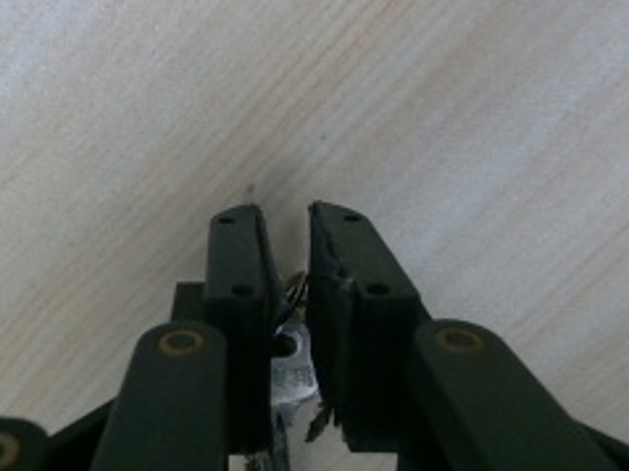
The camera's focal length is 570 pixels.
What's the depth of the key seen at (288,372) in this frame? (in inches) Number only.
3.8
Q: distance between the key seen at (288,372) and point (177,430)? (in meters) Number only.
0.042
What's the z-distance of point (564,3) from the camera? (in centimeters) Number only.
11.7
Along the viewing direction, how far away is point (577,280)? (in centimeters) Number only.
13.6
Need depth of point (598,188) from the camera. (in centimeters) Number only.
13.0
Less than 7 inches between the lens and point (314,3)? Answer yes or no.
yes
